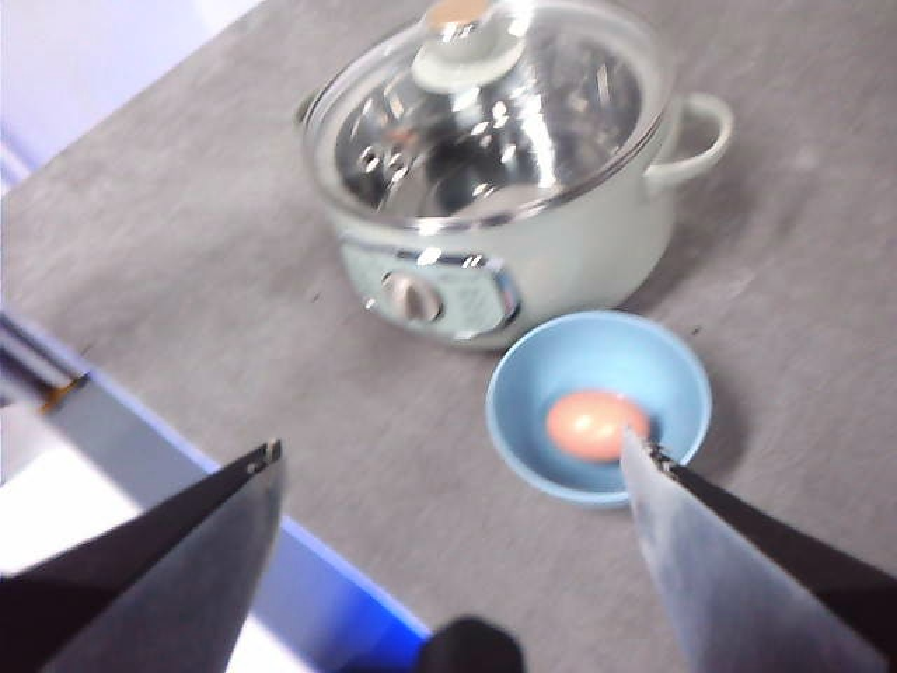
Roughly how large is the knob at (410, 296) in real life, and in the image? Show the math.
Actual span ≈ 3.4 cm
Opposite edges: (386, 294), (440, 299)
Span in the image = √((440 − 386)² + (299 − 294)²) = 54 px
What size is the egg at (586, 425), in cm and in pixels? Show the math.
Actual span ≈ 5.9 cm
Opposite edges: (545, 425), (649, 425)
Span in the image = 649 − 545 = 104 px
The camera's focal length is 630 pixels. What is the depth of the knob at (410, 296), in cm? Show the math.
Distance from the camera = focal length × actual span ÷ span in the image = 630 × 3.4 ÷ 54 = 39.7 cm
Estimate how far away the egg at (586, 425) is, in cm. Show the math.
Distance from the camera = focal length × actual span ÷ span in the image = 630 × 5.9 ÷ 104 = 35.7 cm
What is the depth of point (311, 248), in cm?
56.8
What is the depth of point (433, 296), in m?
0.375
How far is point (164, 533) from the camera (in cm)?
8.9
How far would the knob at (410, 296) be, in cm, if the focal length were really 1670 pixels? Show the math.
Distance from the camera = focal length × actual span ÷ span in the image = 1670 × 3.4 ÷ 54 = 105.1 cm
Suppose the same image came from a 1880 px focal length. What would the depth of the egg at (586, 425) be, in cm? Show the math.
Distance from the camera = focal length × actual span ÷ span in the image = 1880 × 5.9 ÷ 104 = 106.7 cm
